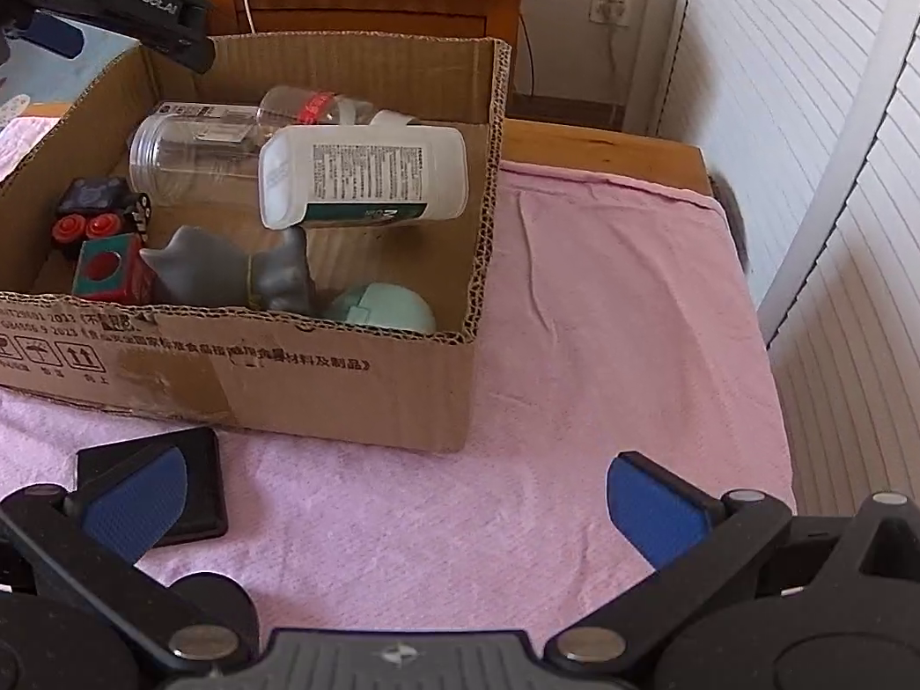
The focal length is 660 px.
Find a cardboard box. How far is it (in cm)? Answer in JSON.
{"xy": [379, 398], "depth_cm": 24.2}
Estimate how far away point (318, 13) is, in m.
0.895
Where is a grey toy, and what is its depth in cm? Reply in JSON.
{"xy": [198, 267], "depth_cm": 26.7}
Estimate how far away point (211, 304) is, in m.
0.269
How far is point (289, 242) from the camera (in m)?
0.286
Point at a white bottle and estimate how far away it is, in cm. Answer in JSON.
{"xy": [355, 175], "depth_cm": 27.6}
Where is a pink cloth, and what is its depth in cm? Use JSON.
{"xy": [619, 334], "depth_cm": 31.5}
